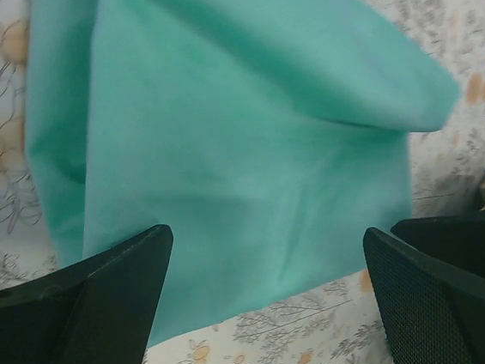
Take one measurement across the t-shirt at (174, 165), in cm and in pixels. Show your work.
Actual span ≈ 23.8 cm
Opposite edges: (30, 165), (408, 165)
Span in pixels = 408 − 30 = 378 px
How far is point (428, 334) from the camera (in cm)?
8.8
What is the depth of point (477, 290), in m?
0.077
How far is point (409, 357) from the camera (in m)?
0.100
